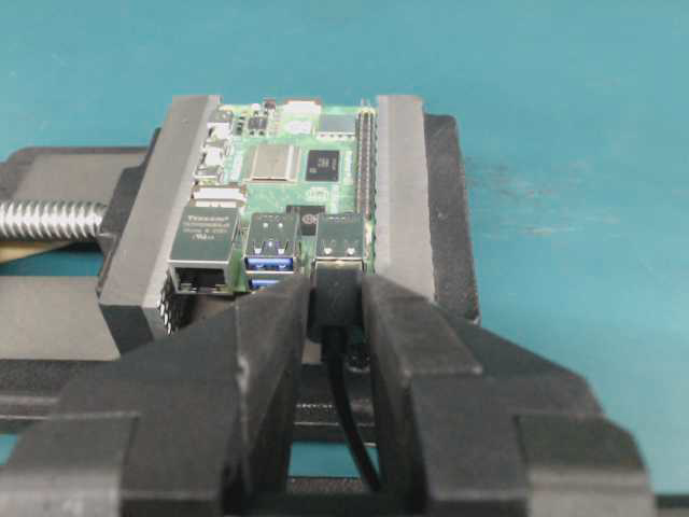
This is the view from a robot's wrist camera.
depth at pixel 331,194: 0.216 m
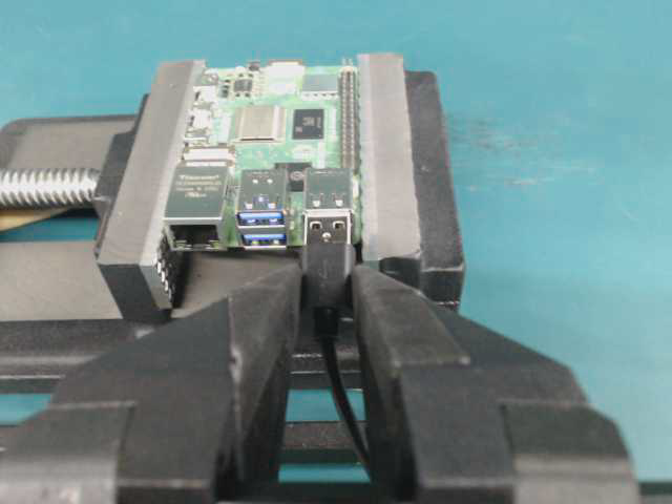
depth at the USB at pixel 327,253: 0.167 m
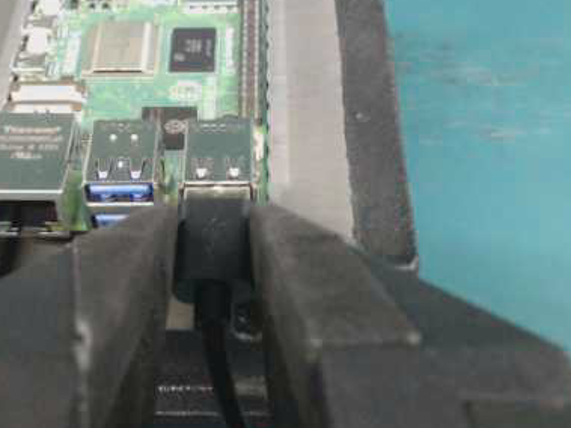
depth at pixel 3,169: 0.179 m
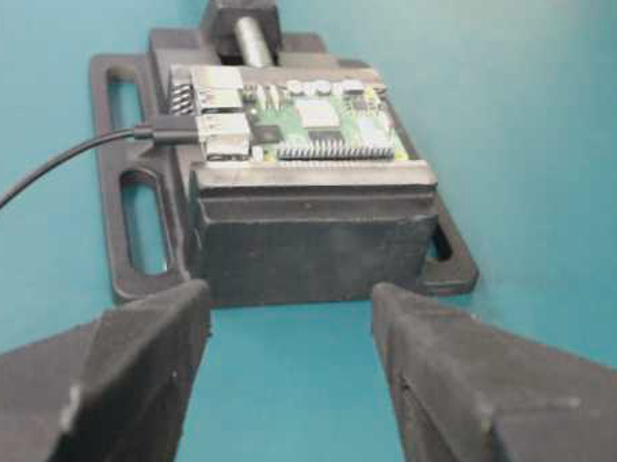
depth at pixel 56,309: 0.349 m
